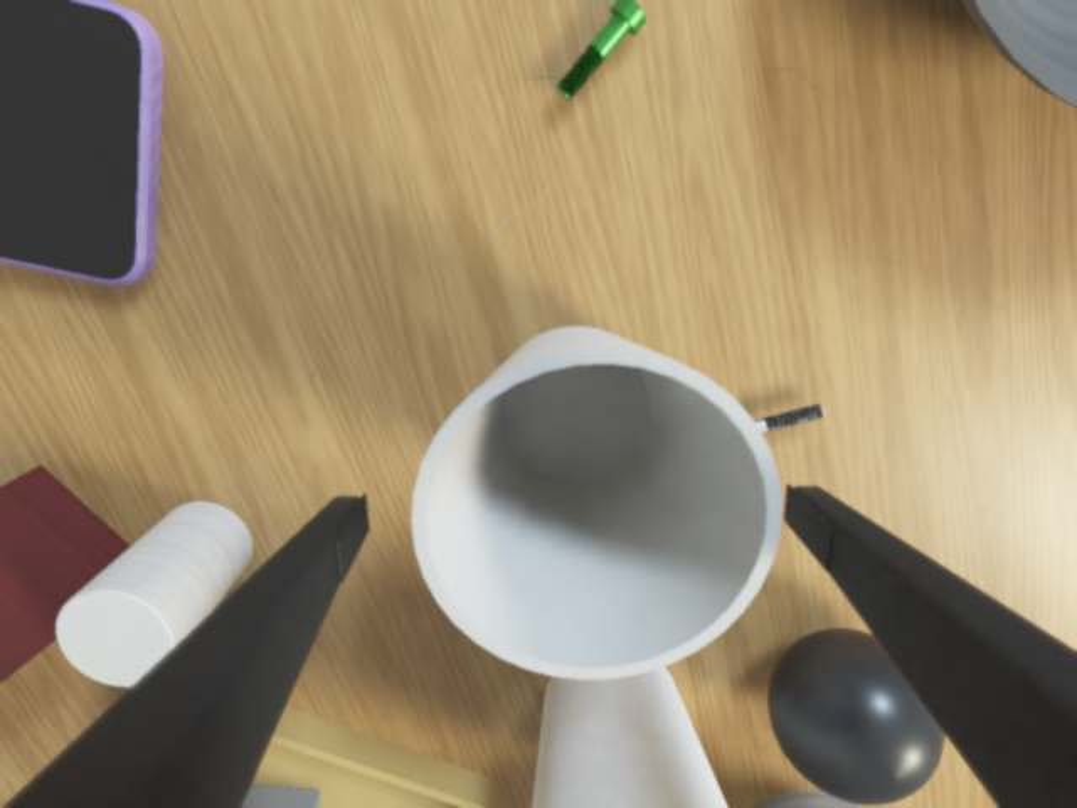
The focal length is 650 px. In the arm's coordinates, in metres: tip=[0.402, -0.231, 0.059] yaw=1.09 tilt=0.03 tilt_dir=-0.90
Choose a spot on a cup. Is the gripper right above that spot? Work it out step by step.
Cup: at (596, 509)
Where the gripper would land: (568, 437)
Gap right in the image ≈ 0.007 m
Gap up in the image ≈ -0.016 m
Image right, in the arm's axes = (cos(yaw), sin(yaw)) = (cos(1.09), sin(1.09)) = (0.462, 0.887)
Image up, in the arm's axes = (-sin(yaw), cos(yaw)) = (-0.887, 0.462)
Move = gap right × image right + gap up × image up = 0.007 × (0.462, 0.887) + (-0.016) × (-0.887, 0.462) = (0.017, -0.001) m
Target = tip + move = (0.402, -0.231) + (0.017, -0.001) = (0.419, -0.232) m
Distance to move = √(0.017² + (-0.001)²) = 0.017 m
Lined up (within 0.02 m)? 0.017 < 0.02, so yes
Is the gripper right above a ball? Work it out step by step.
Ball: at (852, 719)
Where the gripper would land: (568, 437)
Gap right in the image ≈ 0.080 m
Gap up in the image ≈ -0.073 m
Image right, in the arm's axes = (cos(yaw), sin(yaw)) = (cos(1.09), sin(1.09)) = (0.462, 0.887)
Image up, in the arm's axes = (-sin(yaw), cos(yaw)) = (-0.887, 0.462)
Move = gap right × image right + gap up × image up = 0.080 × (0.462, 0.887) + (-0.073) × (-0.887, 0.462) = (0.102, 0.037) m
Target = tip + move = (0.402, -0.231) + (0.102, 0.037) = (0.504, -0.194) m
Distance to move = √(0.102² + 0.037²) = 0.109 m
Lined up (within 0.02 m)? 0.109 ≥ 0.02, so no
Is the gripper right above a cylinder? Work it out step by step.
Cylinder: at (153, 593)
Where the gripper would land: (568, 437)
Gap right in the image ≈ -0.111 m
Gap up in the image ≈ -0.025 m
Image right, in the arm's axes = (cos(yaw), sin(yaw)) = (cos(1.09), sin(1.09)) = (0.462, 0.887)
Image up, in the arm's axes = (-sin(yaw), cos(yaw)) = (-0.887, 0.462)
Move = gap right × image right + gap up × image up = -0.111 × (0.462, 0.887) + (-0.025) × (-0.887, 0.462) = (-0.029, -0.110) m
Target = tip + move = (0.402, -0.231) + (-0.029, -0.110) = (0.373, -0.341) m
Distance to move = √((-0.029)² + (-0.110)²) = 0.114 m
Lined up (within 0.02 m)? 0.114 ≥ 0.02, so no
